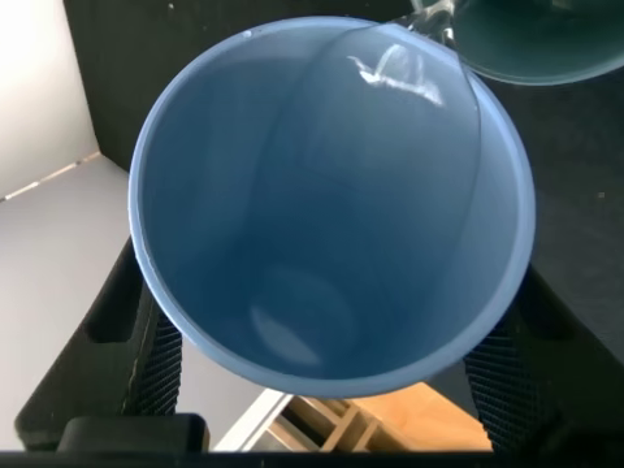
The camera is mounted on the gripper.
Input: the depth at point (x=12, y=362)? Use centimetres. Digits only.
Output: 37.5
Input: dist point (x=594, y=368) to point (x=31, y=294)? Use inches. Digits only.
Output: 19.2
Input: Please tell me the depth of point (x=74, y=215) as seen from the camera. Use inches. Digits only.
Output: 19.2
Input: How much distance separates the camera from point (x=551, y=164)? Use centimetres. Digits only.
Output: 22.6
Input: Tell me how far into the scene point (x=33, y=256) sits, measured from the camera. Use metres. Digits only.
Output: 0.443
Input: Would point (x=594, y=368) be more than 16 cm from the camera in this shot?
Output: No.
